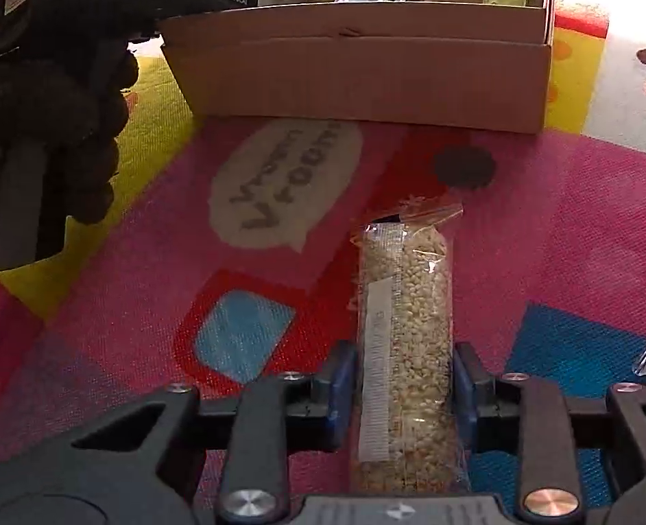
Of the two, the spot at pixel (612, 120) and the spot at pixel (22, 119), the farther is the spot at pixel (612, 120).
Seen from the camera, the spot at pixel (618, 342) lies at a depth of 163 mm.
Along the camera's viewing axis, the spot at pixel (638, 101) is 225 mm out.
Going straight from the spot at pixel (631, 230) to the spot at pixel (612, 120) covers 70 mm.
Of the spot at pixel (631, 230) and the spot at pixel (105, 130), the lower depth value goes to the spot at pixel (631, 230).
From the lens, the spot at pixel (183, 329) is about 212 mm away.
